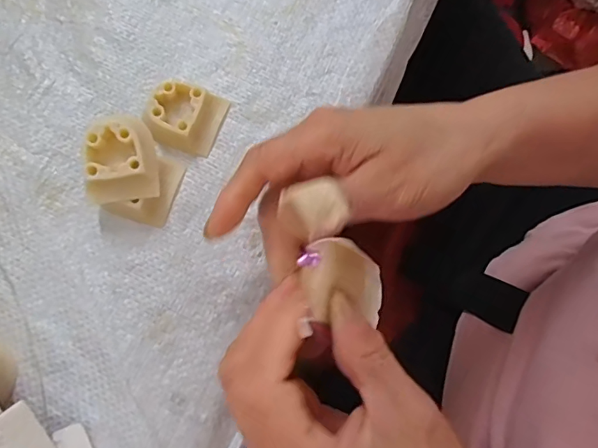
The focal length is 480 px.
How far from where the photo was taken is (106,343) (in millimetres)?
243

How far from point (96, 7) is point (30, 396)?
229mm

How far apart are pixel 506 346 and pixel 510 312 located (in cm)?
2.4

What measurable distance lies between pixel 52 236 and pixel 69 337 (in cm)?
5.6

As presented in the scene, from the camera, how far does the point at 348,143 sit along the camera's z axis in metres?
0.198

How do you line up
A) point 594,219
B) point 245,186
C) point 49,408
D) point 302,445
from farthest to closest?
point 594,219 > point 49,408 > point 245,186 > point 302,445

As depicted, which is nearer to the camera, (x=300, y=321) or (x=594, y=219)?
(x=300, y=321)

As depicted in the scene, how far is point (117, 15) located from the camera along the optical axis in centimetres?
28.4

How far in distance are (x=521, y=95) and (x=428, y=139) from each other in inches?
2.48

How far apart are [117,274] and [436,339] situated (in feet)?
0.833

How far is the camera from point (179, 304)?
0.252 metres

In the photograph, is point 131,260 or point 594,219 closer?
point 131,260

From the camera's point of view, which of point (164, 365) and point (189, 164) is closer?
point (164, 365)

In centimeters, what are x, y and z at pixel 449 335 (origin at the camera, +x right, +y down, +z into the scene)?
(11.3, 8.4, 37.4)

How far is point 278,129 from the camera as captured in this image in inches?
10.96

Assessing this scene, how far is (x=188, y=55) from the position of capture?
11.24 inches

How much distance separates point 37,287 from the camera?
0.247 m

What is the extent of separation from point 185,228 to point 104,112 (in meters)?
0.087

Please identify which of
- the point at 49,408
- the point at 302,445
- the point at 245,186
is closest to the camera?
the point at 302,445

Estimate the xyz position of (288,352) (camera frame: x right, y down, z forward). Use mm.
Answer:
(-4, 44, 164)

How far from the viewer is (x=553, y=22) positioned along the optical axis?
107.9cm

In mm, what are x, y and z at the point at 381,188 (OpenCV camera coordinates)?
(32, -14, 194)

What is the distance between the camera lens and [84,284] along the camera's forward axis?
250 mm
